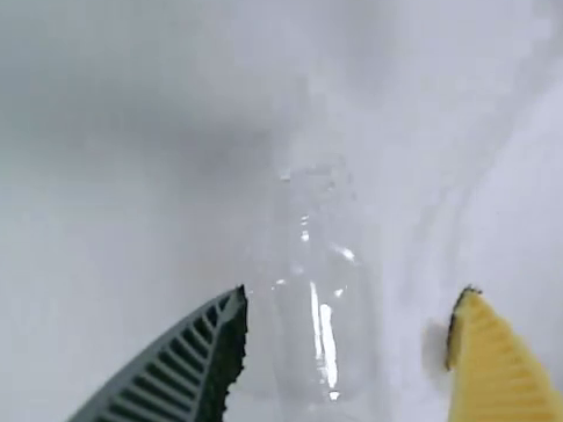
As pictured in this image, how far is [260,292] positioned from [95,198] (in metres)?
0.06

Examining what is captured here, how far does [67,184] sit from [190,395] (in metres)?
0.09

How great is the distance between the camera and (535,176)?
15.3 centimetres

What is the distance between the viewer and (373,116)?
5.60 inches

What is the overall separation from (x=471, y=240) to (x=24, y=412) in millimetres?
179

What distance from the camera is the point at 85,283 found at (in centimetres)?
17.1

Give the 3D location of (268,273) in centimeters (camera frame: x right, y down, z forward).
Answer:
(-0.4, 2.0, 17.1)

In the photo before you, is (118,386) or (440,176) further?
(440,176)

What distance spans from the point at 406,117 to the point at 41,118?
0.10m

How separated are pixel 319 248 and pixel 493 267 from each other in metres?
0.06

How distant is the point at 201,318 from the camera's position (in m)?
0.12

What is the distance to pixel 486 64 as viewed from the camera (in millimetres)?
135

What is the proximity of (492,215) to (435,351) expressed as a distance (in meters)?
0.06

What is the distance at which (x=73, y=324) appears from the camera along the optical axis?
0.18 metres

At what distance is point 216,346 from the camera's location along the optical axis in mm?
107

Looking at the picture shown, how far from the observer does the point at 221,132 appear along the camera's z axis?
144mm

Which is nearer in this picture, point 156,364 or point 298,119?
point 156,364

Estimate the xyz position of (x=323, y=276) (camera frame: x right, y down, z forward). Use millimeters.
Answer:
(14, 22, 172)

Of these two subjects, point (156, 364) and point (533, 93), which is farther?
point (533, 93)

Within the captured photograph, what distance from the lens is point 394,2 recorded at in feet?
0.42

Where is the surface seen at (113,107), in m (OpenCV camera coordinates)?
(-0.044, -0.027, 0.140)
